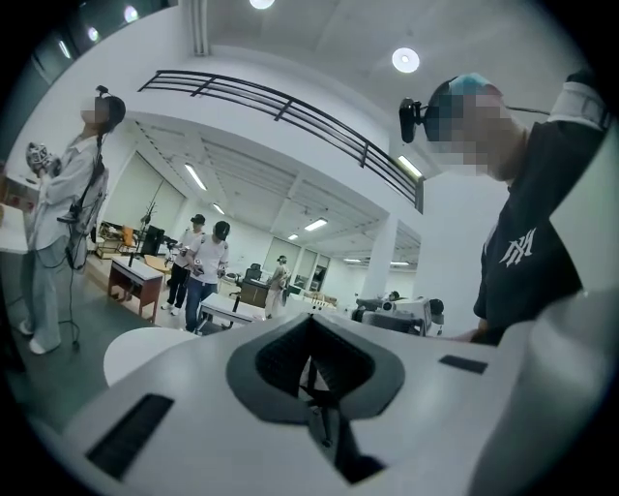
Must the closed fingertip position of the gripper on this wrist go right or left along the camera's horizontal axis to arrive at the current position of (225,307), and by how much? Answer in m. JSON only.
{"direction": "left", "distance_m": 0.882}

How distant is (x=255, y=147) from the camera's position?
1.607 m

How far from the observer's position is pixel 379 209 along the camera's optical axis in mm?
2124

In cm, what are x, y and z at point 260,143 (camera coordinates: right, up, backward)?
(-58.0, 123.8, -152.4)

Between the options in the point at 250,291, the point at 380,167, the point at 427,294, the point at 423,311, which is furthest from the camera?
the point at 250,291

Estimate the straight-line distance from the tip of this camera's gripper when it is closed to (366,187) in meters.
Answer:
2.240

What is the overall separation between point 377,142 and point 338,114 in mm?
1016

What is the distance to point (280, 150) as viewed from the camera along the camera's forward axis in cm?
159.4

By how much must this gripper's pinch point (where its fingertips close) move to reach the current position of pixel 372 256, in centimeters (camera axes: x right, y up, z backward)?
(99.3, -10.7, -206.1)

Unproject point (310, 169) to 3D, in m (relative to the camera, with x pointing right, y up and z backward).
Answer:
(0.031, 0.985, -1.752)

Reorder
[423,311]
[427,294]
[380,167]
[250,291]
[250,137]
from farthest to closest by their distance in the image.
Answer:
[250,291] > [380,167] > [427,294] > [250,137] > [423,311]

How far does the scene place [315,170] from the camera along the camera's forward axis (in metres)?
1.747

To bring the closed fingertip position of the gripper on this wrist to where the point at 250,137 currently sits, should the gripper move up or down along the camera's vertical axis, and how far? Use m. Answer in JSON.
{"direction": "up", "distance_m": 1.382}

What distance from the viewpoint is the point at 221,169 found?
2733mm

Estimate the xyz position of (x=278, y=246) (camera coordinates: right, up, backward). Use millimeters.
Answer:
(-1125, -23, -5346)

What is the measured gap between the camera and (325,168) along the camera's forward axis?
70.13 inches

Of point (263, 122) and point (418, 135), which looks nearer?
point (263, 122)

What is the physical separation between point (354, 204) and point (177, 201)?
19.594ft

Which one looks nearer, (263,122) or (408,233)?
(263,122)

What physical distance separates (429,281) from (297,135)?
2.978 meters

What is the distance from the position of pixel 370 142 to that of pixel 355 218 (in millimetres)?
1621

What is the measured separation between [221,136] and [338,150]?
160.7 centimetres

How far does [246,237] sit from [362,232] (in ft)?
13.376

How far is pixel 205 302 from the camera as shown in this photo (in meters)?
1.270

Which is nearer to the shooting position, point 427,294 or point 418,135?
point 427,294

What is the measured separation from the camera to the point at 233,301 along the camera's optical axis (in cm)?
161.7

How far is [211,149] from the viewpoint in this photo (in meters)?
2.129
